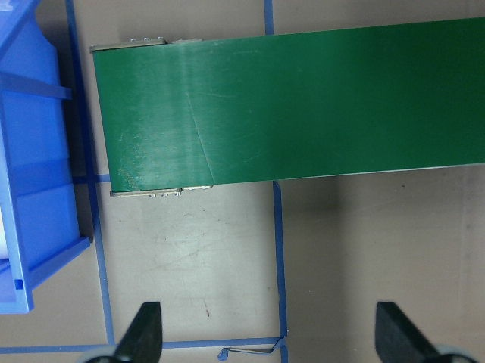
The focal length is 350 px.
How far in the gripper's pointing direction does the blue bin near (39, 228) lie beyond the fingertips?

21 centimeters

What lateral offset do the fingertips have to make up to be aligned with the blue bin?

23 centimeters to the left

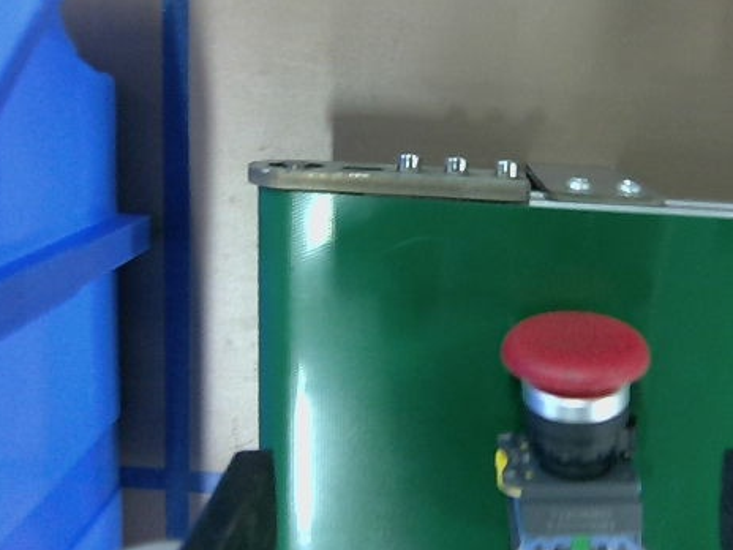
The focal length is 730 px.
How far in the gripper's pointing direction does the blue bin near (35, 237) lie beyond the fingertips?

6 centimeters

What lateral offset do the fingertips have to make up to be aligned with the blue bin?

14 centimeters to the left

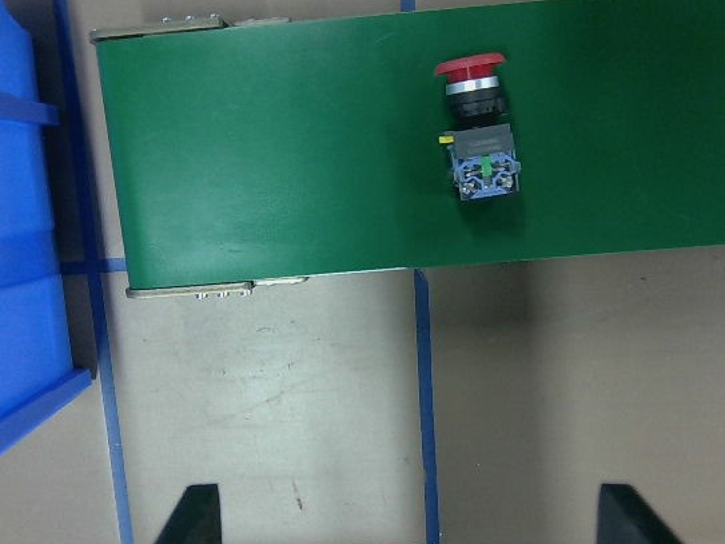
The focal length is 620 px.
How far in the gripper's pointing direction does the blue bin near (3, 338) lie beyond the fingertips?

21 centimeters

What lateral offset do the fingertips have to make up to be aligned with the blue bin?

23 centimeters to the left

